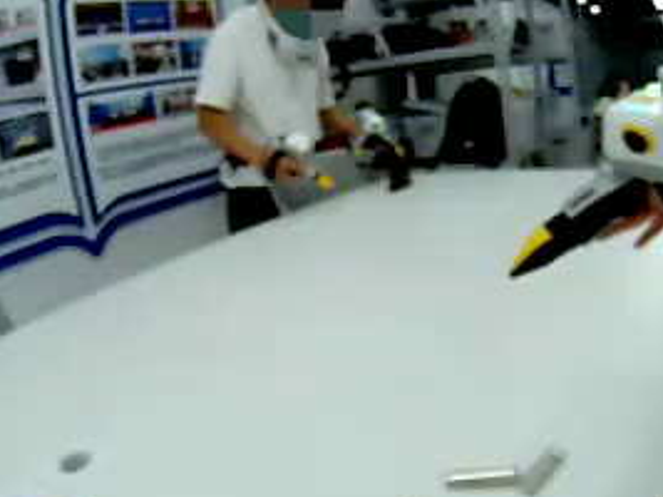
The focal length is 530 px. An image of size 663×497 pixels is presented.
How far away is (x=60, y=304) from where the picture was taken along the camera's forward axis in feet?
7.008

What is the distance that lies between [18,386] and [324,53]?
4.427ft

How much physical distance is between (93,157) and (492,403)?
7.286 ft

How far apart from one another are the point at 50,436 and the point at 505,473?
0.505 m

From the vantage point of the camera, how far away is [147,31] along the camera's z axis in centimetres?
237.6

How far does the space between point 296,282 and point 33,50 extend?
1833 millimetres

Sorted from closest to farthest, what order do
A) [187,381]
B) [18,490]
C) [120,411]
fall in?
[18,490] < [120,411] < [187,381]

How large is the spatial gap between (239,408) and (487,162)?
6.560ft

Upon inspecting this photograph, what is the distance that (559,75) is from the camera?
347.2cm

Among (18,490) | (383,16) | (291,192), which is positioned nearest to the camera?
(18,490)

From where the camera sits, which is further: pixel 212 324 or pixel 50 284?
pixel 50 284

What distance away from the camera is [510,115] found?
2201mm

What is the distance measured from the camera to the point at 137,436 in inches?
20.56

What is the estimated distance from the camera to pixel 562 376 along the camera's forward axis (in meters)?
0.499

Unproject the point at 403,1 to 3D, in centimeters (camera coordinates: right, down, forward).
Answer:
(49.1, -178.0, 346.6)

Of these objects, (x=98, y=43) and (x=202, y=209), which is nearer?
(x=98, y=43)

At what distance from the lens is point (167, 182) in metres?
2.566

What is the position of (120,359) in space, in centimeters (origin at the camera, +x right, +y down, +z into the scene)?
(-31.6, 16.1, 72.9)

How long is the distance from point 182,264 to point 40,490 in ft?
2.597

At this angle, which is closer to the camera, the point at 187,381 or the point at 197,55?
the point at 187,381

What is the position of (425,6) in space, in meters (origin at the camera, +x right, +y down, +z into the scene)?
(0.657, -1.762, 3.490)

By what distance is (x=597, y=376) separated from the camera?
1.585 feet

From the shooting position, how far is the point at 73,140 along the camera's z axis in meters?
2.131
